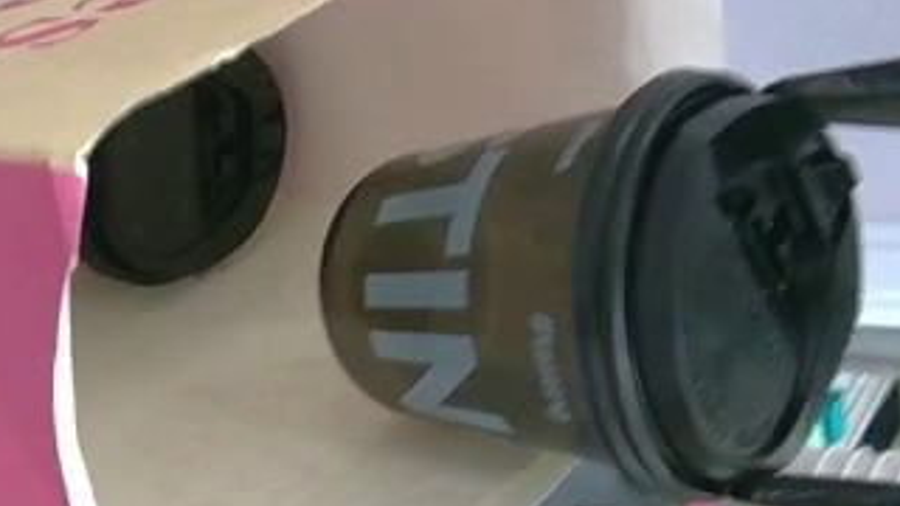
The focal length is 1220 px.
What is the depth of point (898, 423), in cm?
132.1
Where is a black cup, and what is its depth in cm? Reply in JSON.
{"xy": [589, 271], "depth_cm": 21.9}
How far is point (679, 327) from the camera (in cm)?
21.7
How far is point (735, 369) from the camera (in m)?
0.236
